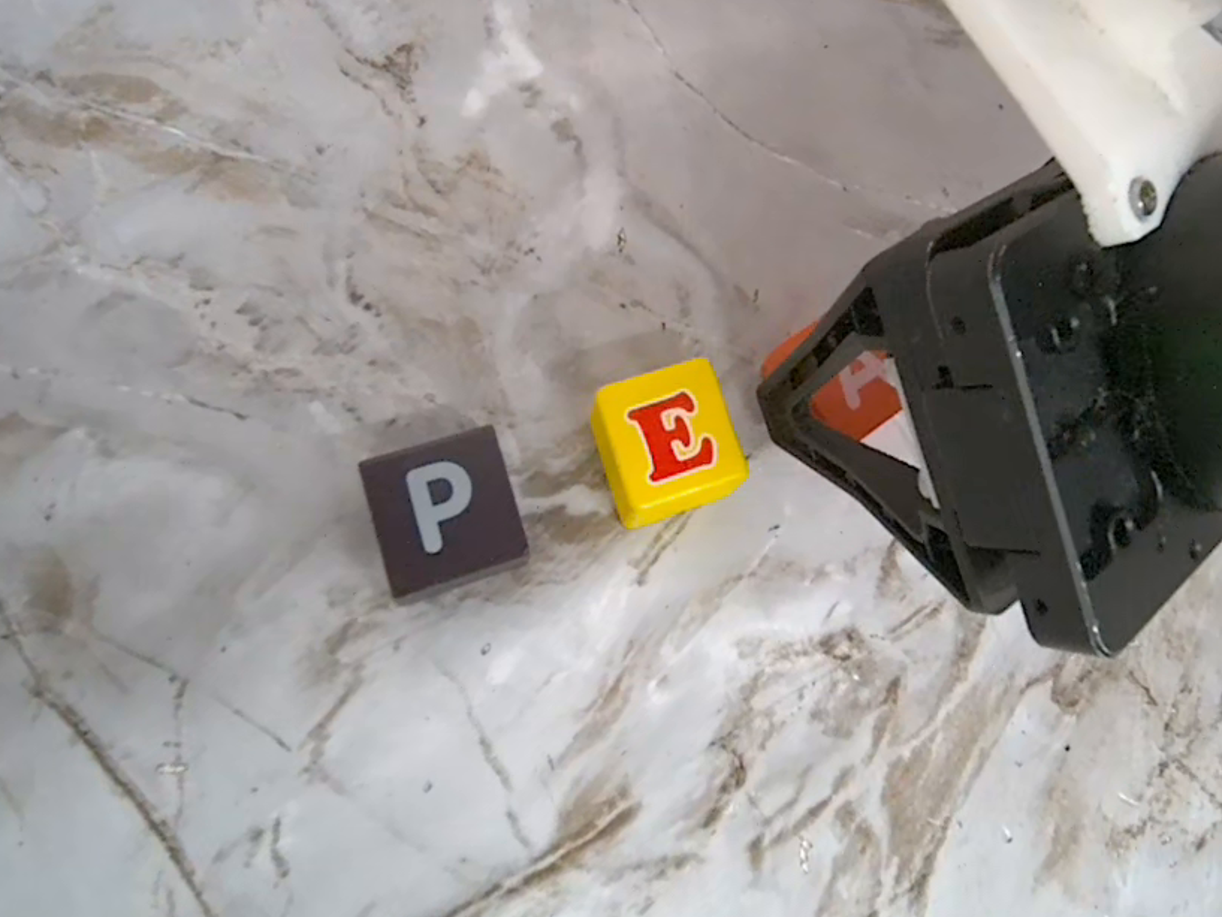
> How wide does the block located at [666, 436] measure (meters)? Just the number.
0.03
